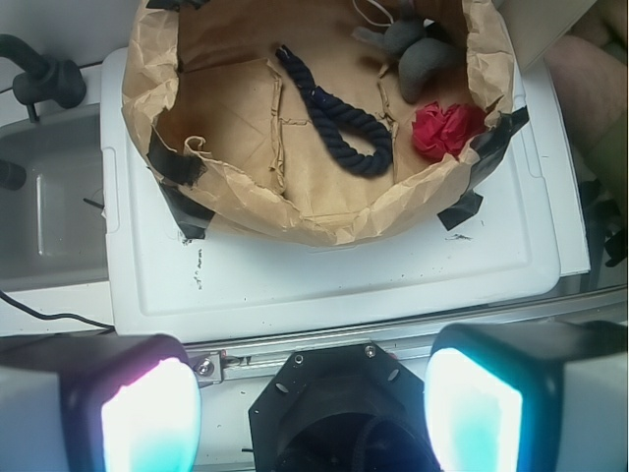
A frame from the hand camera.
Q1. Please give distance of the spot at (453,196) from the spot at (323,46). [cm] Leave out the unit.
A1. 20.5

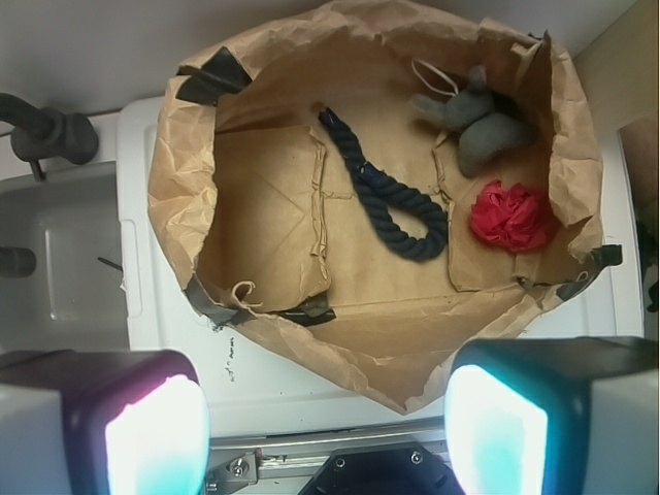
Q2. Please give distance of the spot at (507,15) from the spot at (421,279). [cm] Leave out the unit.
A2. 20.9

